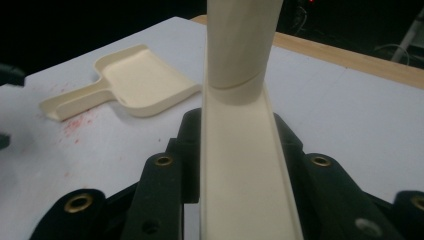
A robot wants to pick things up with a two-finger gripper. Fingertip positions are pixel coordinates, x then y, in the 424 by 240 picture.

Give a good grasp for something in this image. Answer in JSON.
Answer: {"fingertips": [[102, 109], [142, 103]]}

